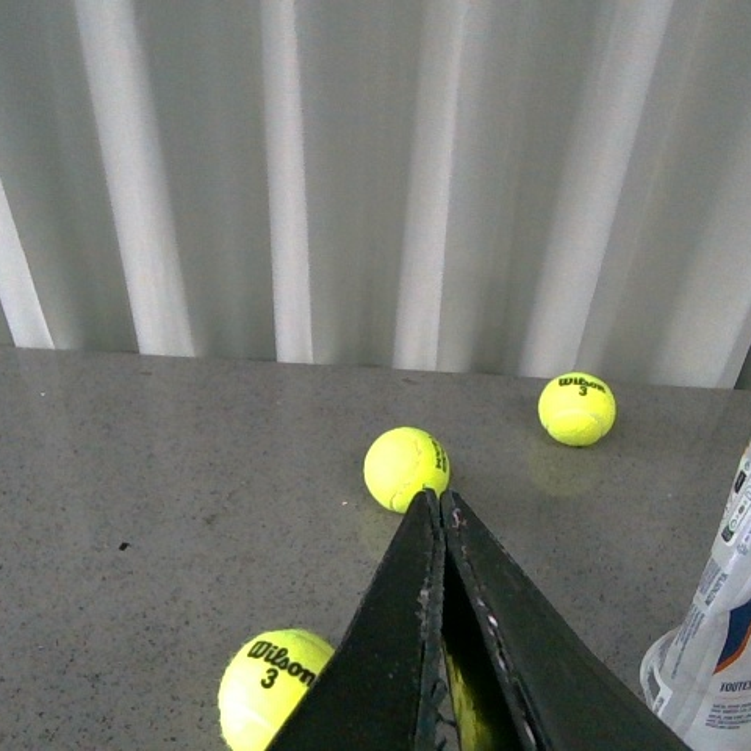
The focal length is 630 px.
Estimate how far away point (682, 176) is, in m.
0.589
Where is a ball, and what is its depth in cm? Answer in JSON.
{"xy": [578, 407], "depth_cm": 56.7}
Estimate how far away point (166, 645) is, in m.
0.385
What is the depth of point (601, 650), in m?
0.403
